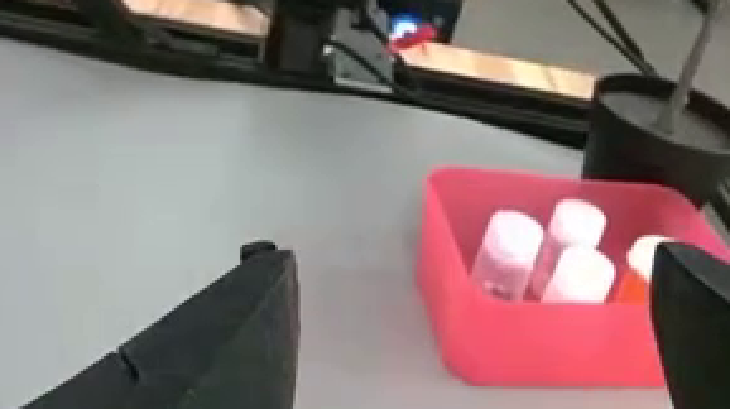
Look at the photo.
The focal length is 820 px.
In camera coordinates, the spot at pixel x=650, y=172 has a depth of 53.3 cm.
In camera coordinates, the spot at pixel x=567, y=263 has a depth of 45.5 cm.
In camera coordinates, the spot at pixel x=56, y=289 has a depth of 44.7 cm.
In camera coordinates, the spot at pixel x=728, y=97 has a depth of 329.2 cm.
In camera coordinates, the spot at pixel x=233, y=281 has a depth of 9.6 cm.
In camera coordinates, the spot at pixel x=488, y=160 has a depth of 65.3 cm.
